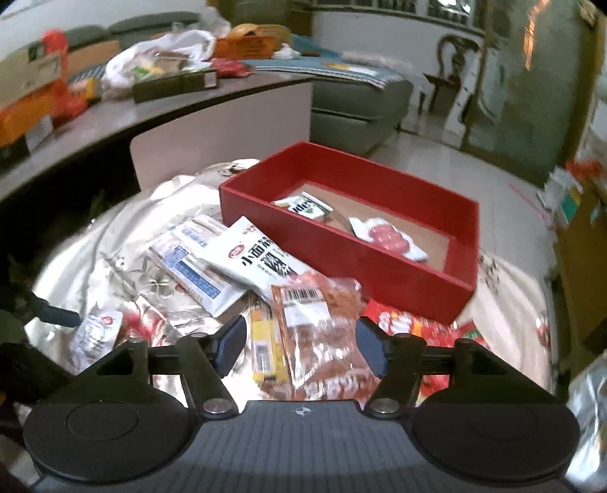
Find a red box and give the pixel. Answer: 353,247
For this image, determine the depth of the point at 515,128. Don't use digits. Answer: One hundred twenty-eight centimetres.
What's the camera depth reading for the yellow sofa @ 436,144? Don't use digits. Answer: Not in the image.
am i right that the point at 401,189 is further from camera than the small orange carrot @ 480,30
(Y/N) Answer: Can't see any small orange carrot.
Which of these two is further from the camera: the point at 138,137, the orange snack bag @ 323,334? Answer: The point at 138,137.
